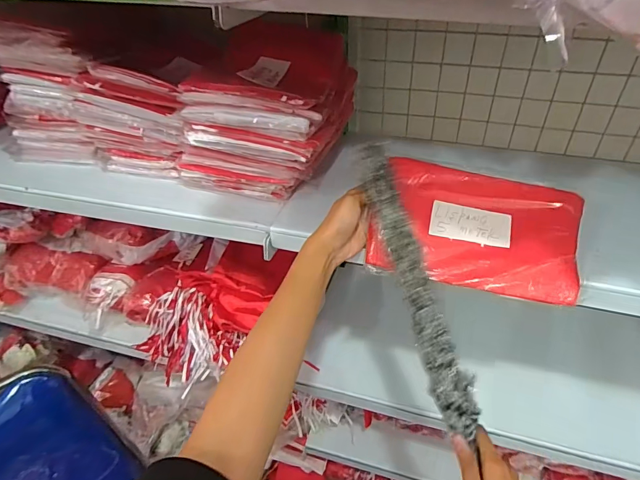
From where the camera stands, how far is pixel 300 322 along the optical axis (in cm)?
41.4

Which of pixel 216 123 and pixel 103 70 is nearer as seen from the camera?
pixel 216 123

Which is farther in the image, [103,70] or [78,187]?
[78,187]

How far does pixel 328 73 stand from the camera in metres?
0.621

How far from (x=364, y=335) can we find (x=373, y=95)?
500 millimetres

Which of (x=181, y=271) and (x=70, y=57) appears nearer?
(x=70, y=57)

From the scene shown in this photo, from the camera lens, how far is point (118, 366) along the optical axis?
132.0 cm

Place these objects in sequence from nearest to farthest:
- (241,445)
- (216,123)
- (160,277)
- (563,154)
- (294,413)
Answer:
(241,445), (216,123), (563,154), (160,277), (294,413)

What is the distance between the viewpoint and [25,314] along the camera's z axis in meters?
0.978

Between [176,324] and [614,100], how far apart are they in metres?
0.888

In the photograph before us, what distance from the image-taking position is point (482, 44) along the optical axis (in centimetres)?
64.4

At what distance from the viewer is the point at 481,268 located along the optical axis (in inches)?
18.22

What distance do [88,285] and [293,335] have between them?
2.253 ft

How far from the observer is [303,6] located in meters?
0.354

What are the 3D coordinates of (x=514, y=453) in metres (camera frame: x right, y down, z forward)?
(0.432, 0.473, 0.839)

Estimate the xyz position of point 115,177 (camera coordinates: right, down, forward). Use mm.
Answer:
(-348, -106, 704)

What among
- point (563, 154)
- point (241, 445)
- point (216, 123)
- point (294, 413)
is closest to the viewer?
point (241, 445)

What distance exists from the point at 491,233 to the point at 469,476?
10.66 inches

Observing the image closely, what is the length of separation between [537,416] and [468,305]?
10.14 inches

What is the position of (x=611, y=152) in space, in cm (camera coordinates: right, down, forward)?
(53.2, -15.9, 67.5)

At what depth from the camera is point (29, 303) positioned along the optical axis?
967 mm

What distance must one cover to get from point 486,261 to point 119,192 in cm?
61.3

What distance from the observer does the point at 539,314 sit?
0.777 meters
